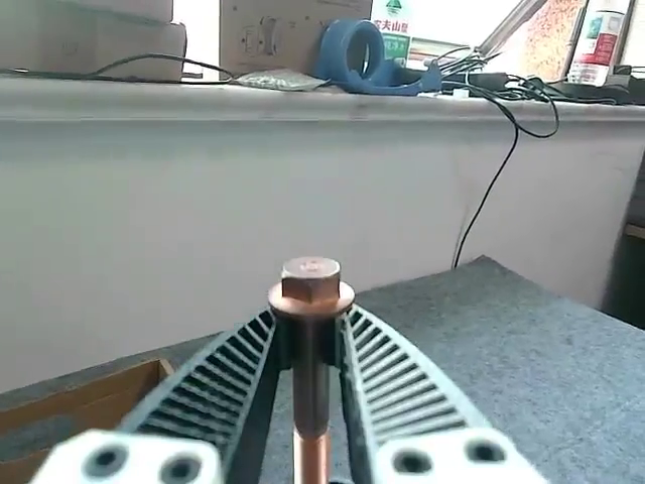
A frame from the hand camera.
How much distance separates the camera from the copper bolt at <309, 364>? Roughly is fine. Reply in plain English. In camera coordinates, the copper bolt at <309, 364> has a depth of 12cm.
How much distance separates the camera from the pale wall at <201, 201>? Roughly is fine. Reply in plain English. In camera coordinates, the pale wall at <201, 201> has a depth of 44cm.
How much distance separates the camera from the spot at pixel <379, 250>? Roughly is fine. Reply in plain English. In camera coordinates, the spot at pixel <379, 250> has a depth of 60cm.
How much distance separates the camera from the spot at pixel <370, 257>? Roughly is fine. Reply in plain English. In camera coordinates, the spot at pixel <370, 257> has a depth of 60cm.
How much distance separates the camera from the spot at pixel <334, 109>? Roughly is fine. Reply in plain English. In camera coordinates, the spot at pixel <334, 109> has a depth of 46cm.
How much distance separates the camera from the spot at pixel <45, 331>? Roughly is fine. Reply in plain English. In camera coordinates, the spot at pixel <45, 331> has a depth of 39cm.
